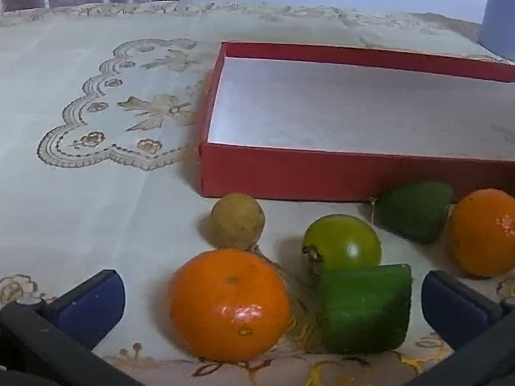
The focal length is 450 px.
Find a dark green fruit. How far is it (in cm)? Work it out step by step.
Pixel: (413, 210)
Opposite edges: (402, 235), (420, 182)
Span in the image = sqrt((420 - 402)^2 + (235 - 182)^2) = 56 px
Actual span ≈ 2.9 cm
Depth = focal length * actual span / span in the image = 450 * 2.9 / 56 = 23.3 cm
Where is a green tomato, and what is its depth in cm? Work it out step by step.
Pixel: (335, 241)
Opposite edges: (302, 247), (377, 237)
Span in the image = sqrt((377 - 302)^2 + (247 - 237)^2) = 76 px
Actual span ≈ 3.3 cm
Depth = focal length * actual span / span in the image = 450 * 3.3 / 76 = 19.5 cm
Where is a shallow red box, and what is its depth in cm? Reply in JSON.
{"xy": [311, 123], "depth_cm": 33.5}
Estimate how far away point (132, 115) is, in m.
0.334
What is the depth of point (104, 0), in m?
1.172
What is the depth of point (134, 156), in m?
0.284
